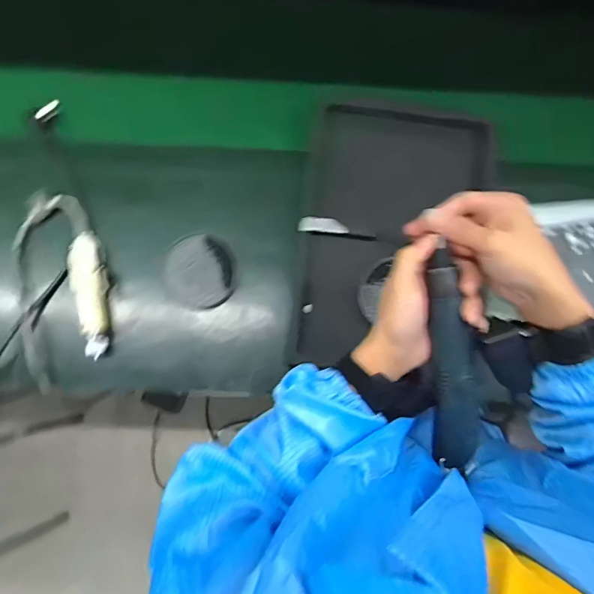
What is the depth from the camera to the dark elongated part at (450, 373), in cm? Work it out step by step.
Edge pixels: (447, 251), (457, 470)
Real size parallel to the image plane ≈ 19.0 cm
Size in pixels = √((457 − 447)² + (470 − 251)²) = 219 px
Focal length ≈ 450 px
Depth = focal length × real size / size in pixels = 450 × 19.0 / 219 = 39.0 cm
